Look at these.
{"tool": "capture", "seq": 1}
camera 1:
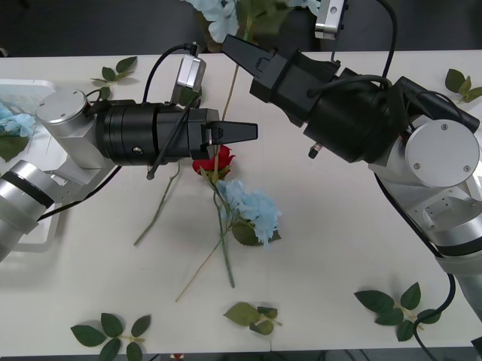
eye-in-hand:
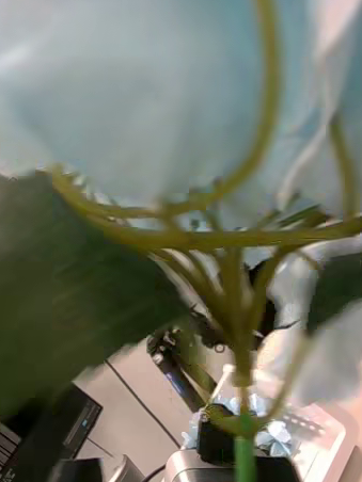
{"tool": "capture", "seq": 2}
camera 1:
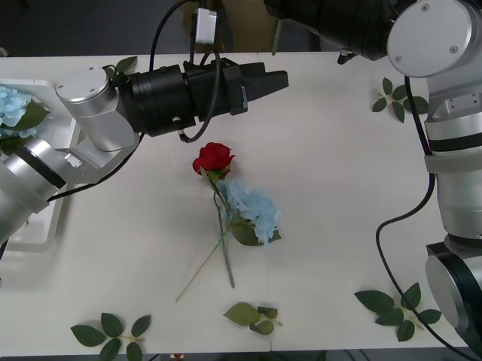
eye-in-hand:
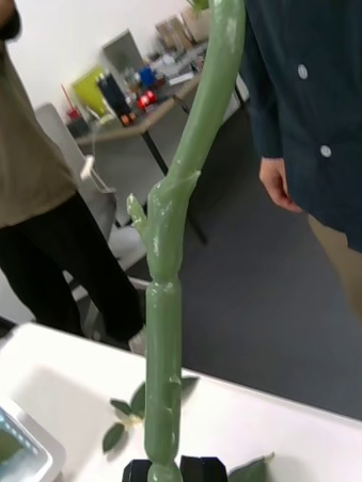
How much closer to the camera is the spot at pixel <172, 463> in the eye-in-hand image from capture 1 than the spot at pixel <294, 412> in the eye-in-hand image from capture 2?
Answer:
0.33 m.
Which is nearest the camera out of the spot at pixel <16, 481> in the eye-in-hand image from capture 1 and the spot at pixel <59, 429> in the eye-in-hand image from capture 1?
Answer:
The spot at pixel <16, 481> in the eye-in-hand image from capture 1.
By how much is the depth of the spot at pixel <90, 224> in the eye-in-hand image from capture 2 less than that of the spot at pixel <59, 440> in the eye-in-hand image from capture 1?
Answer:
0.39 m.
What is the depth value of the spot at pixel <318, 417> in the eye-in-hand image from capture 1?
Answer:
Roughly 0.57 m.
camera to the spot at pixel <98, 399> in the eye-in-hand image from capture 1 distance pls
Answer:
Roughly 2.07 m.
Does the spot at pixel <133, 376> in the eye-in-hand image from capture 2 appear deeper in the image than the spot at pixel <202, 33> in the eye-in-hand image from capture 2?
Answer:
No.
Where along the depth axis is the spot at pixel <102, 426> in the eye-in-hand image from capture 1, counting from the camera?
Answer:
Roughly 2.03 m.
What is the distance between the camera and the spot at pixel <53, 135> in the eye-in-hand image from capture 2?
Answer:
Roughly 1.89 m.
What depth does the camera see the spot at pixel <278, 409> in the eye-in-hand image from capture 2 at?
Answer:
Roughly 0.50 m.
